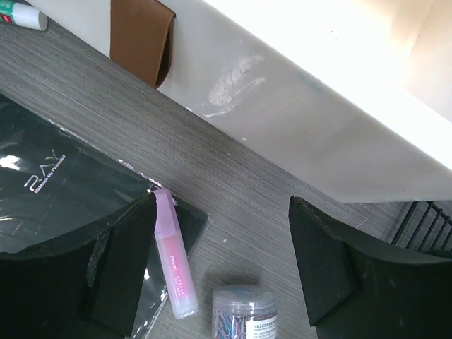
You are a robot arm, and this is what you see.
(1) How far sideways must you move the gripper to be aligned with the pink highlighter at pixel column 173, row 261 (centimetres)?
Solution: 4.6 centimeters to the left.
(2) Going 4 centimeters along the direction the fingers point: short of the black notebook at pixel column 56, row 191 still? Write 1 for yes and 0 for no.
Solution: 1
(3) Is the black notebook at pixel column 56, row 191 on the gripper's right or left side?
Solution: Left.
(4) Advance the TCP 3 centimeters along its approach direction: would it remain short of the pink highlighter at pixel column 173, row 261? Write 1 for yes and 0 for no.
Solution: 0
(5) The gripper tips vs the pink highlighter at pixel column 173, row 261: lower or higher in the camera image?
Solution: Higher.
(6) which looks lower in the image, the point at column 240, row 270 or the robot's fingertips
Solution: The point at column 240, row 270.
